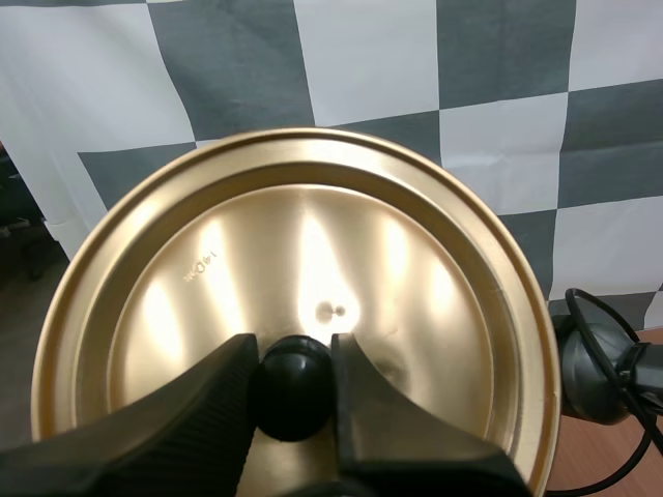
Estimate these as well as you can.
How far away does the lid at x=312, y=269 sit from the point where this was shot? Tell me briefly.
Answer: The depth is 16.6 centimetres.
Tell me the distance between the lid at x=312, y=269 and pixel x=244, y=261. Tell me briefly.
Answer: My estimate is 2.8 centimetres.
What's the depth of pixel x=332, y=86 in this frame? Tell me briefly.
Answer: Around 48.6 centimetres.
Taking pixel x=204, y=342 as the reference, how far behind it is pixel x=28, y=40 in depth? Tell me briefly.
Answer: 28.2 centimetres more distance.
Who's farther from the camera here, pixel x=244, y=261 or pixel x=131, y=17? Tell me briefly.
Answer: Pixel x=131, y=17, it's more distant.
